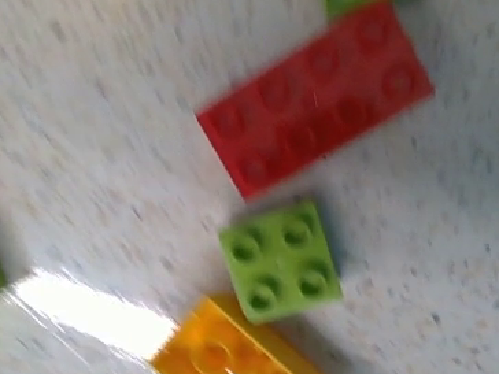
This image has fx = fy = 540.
Tell me whether the yellow brick near (239,373) needs to go down or up in the image to reach the green square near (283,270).
A) up B) down
Answer:
A
Is the green square narrow enough for gripper fingers that max out at 1.7 inches?
A) Yes B) No
Answer:
A
